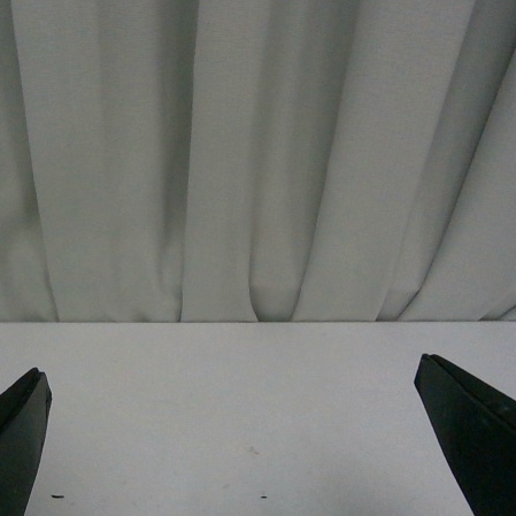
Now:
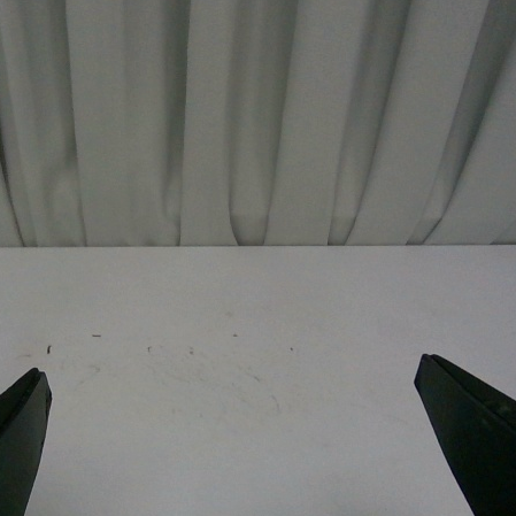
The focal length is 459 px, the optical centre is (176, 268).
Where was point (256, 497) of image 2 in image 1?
[258, 498]
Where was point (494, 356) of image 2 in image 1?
[497, 357]
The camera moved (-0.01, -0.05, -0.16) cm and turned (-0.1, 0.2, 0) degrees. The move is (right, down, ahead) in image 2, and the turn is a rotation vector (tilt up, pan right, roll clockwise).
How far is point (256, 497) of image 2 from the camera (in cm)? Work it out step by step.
Same point in image 1: (258, 498)
Lens distortion: small
With the camera's turn undone = (258, 498) rotated by (0.1, -0.2, 0) degrees = (256, 497)
Shift in x = 256 - 256 = 0 px, too small to triangulate
Estimated depth ≈ 34.7 cm
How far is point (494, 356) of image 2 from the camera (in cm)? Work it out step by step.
Same point in image 1: (497, 357)
Lens distortion: small
With the camera's turn undone = (497, 357) rotated by (0.1, -0.2, 0) degrees = (495, 356)
Shift in x = 495 - 494 = 1 px, too small to triangulate
Estimated depth ≈ 49.3 cm
